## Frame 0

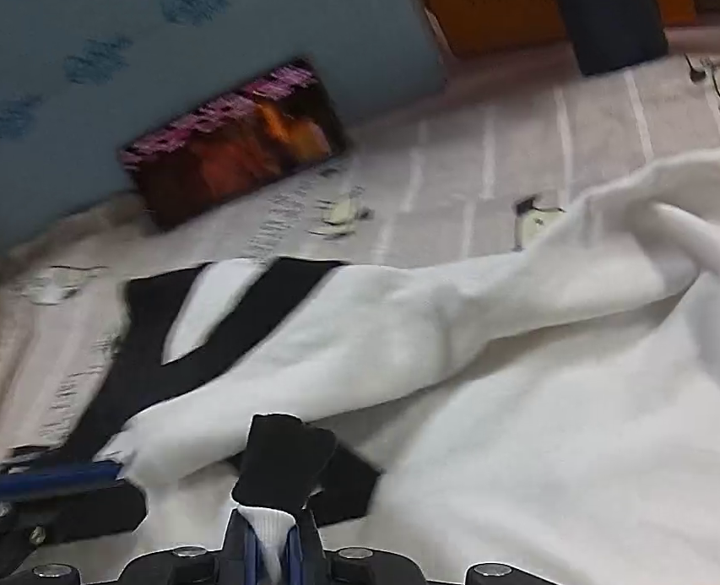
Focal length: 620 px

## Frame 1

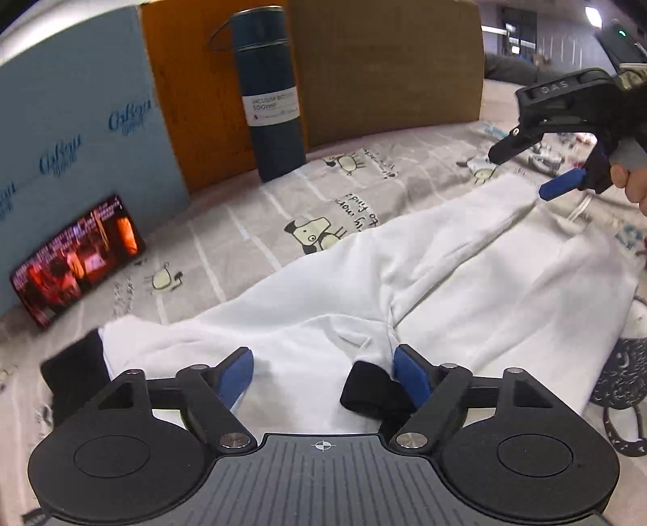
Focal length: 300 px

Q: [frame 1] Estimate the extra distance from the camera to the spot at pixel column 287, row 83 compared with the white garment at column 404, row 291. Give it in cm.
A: About 10.6 centimetres
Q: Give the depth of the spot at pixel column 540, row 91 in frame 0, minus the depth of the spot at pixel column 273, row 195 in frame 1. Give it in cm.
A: 7.0 centimetres
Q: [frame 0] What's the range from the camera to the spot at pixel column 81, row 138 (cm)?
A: About 44.7 centimetres
